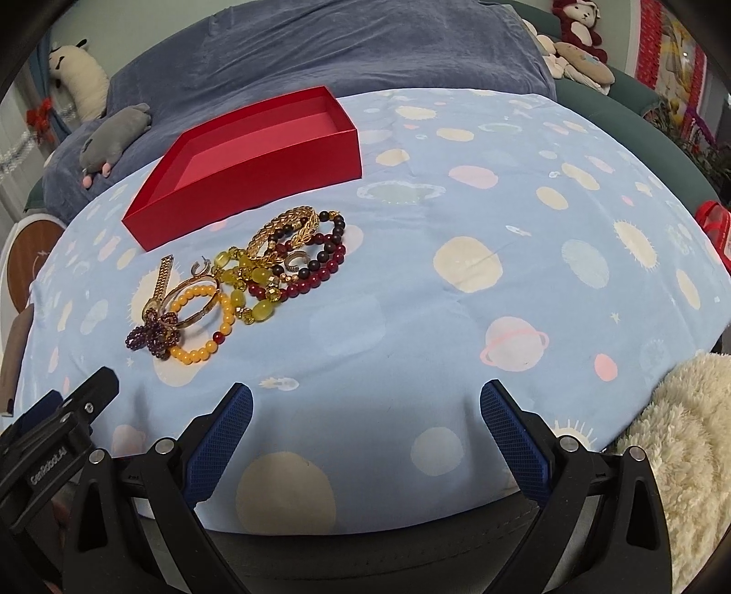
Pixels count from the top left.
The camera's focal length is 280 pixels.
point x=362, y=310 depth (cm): 16.6
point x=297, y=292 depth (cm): 17.5
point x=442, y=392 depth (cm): 13.4
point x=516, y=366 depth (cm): 13.6
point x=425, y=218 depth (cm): 20.4
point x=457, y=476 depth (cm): 11.1
